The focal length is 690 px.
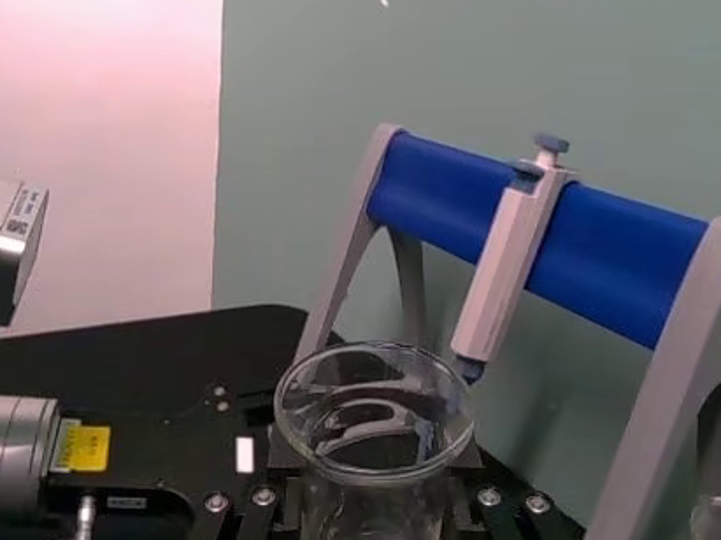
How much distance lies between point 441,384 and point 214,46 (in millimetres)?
922

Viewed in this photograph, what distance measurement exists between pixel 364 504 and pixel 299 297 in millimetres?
731

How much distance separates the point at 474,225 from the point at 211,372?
0.349 meters

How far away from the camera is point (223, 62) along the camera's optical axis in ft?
3.271

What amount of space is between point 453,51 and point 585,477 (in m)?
0.363

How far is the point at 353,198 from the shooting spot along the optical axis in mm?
543

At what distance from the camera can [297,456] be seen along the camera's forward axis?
0.146 meters

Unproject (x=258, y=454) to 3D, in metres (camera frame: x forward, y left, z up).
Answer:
(0.357, 0.052, -0.094)

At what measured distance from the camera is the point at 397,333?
717 mm

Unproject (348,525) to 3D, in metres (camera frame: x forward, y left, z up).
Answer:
(0.145, 0.003, -0.052)

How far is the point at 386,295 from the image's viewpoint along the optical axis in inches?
28.45

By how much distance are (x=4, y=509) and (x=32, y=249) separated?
0.136 metres

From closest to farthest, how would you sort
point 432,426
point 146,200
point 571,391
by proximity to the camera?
point 432,426 < point 571,391 < point 146,200

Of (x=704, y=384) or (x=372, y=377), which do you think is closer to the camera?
(x=372, y=377)

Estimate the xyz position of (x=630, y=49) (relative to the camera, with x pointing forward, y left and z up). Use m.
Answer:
(0.455, -0.180, 0.147)

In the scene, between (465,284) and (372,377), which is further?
(465,284)

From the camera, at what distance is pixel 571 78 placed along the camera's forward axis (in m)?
0.496

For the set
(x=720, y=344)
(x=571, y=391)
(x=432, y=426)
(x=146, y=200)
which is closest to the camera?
(x=432, y=426)

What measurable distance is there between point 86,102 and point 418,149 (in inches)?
24.15

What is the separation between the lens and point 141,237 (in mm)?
1035

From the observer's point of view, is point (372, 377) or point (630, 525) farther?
point (630, 525)

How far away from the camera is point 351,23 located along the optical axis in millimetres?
717

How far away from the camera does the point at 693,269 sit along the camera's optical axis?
330 mm
